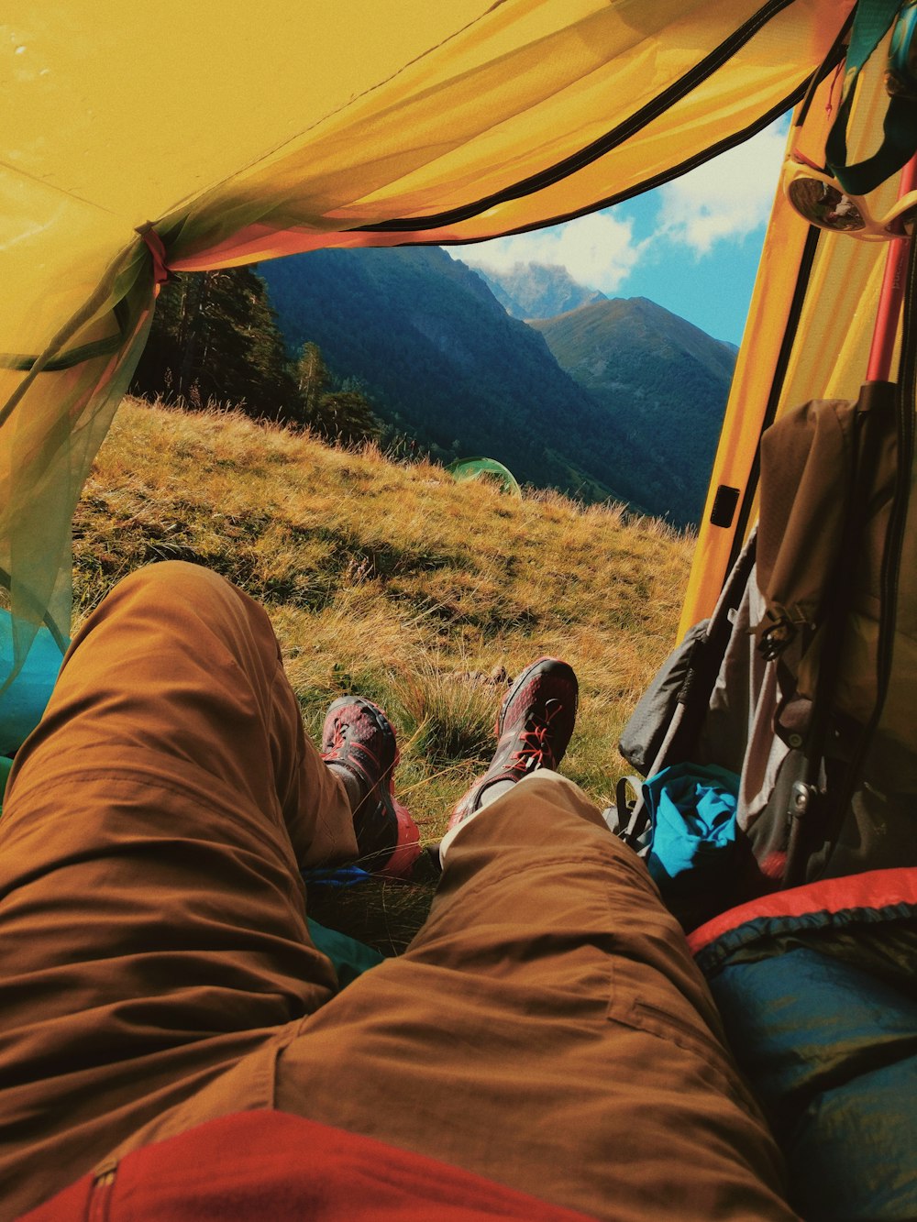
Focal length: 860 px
> What's the distance from my viewpoint to the blue stuff sack?
Approximately 884 millimetres.
> Measure the red and black hiking shoe at (376, 781) to the spot at pixel (216, 60), straight line.
Approximately 757 millimetres.
> How far is the spot at pixel (183, 615) to the blue stuff sack at (692, 836)?
Approximately 548 millimetres.
> Which object has the greater depth, the spot at pixel (19, 981) or the red and black hiking shoe at (376, 781)?
The red and black hiking shoe at (376, 781).
> From the camera, how far is the spot at pixel (183, 615)?
Approximately 679 millimetres.
